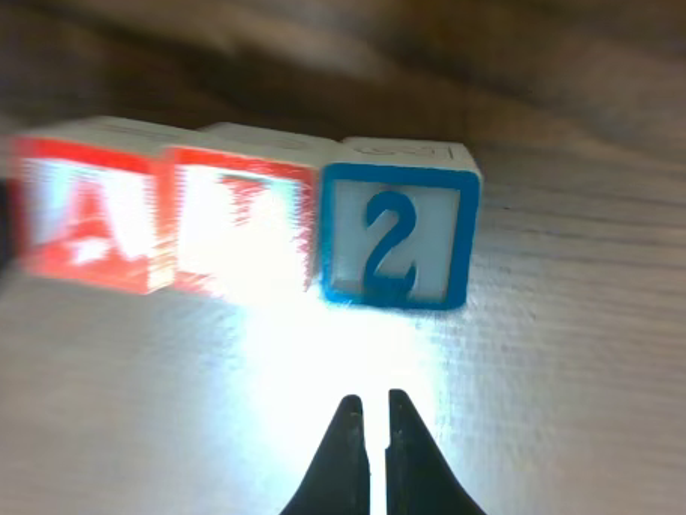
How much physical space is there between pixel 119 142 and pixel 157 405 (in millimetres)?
90

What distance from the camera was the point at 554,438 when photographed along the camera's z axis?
0.140 metres

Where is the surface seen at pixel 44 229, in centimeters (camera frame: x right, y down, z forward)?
(-6.0, -0.6, 10.1)

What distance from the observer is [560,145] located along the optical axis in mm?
110

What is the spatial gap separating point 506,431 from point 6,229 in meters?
0.136

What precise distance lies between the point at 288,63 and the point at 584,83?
0.066 m

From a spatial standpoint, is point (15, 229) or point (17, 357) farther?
point (17, 357)

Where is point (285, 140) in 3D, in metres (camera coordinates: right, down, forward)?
(-0.013, -0.026, 0.108)

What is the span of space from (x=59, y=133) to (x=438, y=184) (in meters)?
0.074

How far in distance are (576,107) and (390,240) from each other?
5.4 cm

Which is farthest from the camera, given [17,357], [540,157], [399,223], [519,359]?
[17,357]

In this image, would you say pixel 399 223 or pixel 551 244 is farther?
pixel 551 244

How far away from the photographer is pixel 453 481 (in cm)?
6.3

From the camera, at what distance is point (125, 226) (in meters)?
0.098

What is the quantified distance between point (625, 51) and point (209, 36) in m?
0.091

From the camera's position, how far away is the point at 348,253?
9.4 centimetres

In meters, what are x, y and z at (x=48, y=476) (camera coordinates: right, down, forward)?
(-0.102, 0.076, 0.173)

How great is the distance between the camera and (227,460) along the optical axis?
159mm

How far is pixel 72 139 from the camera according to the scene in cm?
9.5

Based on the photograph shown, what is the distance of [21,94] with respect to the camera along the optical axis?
4.81 inches

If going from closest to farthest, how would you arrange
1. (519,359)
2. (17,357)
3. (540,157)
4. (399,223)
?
(399,223)
(540,157)
(519,359)
(17,357)

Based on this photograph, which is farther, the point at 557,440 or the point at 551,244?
the point at 557,440

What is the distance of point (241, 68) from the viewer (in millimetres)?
113
